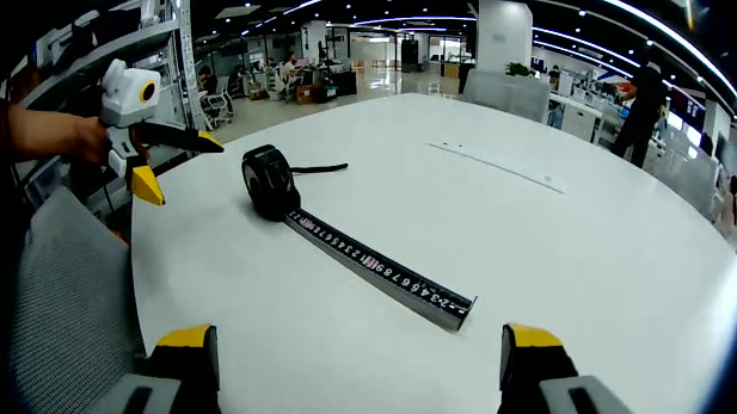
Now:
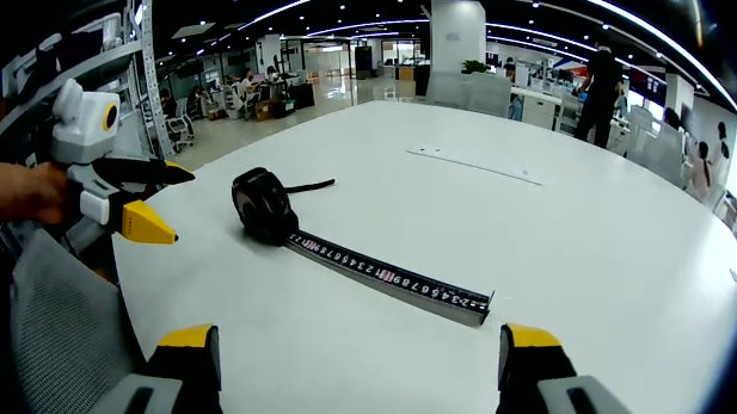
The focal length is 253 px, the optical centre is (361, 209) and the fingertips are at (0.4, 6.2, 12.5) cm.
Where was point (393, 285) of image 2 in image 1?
[375, 274]
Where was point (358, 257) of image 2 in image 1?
[347, 240]
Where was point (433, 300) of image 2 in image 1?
[412, 295]
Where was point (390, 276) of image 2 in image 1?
[373, 263]
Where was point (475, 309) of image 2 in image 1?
[452, 312]
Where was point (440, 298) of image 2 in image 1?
[419, 295]
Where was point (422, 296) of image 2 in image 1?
[401, 289]
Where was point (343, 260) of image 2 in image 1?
[333, 242]
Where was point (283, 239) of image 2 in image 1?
[283, 215]
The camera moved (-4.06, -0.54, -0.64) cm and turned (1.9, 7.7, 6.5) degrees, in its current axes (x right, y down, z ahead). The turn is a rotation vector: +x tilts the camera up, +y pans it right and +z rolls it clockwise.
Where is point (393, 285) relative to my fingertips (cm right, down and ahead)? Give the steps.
In image 1: (375, 274)
Lens distortion: small
With the camera's turn undone = (375, 274) rotated by (-1.9, -7.7, -6.5) degrees = (349, 283)
Parallax in x = 349 − 393 = -44 px
Pixels from centre = 349 − 361 = -12 px
Depth = (focal length × move right − pixels from centre × move ahead) ÷ parallax = (253 × (-4.06) − (-12) × (-0.64)) ÷ (-44) = (-1027.18 − 7.68) ÷ (-44) = -1034.86 ÷ (-44) = 23.5 cm
Right of the camera ≈ 3.1 cm
Down from the camera ≈ 7.4 cm
Offset = (right, down, depth) − fingertips = (3.1, 7.4, 23.5) − (0.4, 6.2, 12.5) = (2.7, 1.2, 11.0) cm
Between the fingers? no
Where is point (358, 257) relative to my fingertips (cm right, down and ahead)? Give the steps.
In image 1: (347, 240)
Lens distortion: small
With the camera's turn undone = (347, 240) rotated by (-1.9, -7.7, -6.5) degrees = (317, 252)
Parallax in x = 317 − 358 = -41 px
Pixels from centre = 317 − 361 = -44 px
Depth = (focal length × move right − pixels from centre × move ahead) ÷ parallax = (253 × (-4.06) − (-44) × (-0.64)) ÷ (-41) = (-1027.18 − 28.16) ÷ (-41) = -1055.34 ÷ (-41) = 25.7 cm
Right of the camera = (x − centre x) × depth ÷ focal length = (358 − 361) × 25.7 ÷ 253 = -0.3 cm
Down from the camera = (y − centre y) × depth ÷ focal length = (257 − 209) × 25.7 ÷ 253 = 4.9 cm
Offset = (right, down, depth) − fingertips = (-0.3, 4.9, 25.7) − (0.4, 6.2, 12.5) = (-0.7, -1.3, 13.2) cm
Between the fingers? no
